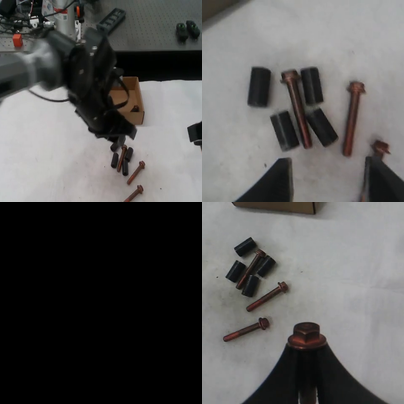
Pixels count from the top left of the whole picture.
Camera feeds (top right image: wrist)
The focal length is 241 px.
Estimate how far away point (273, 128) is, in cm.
22.6
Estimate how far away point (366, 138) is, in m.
0.248
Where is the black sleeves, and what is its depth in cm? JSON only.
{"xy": [260, 87], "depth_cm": 21.3}
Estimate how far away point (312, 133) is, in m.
0.234
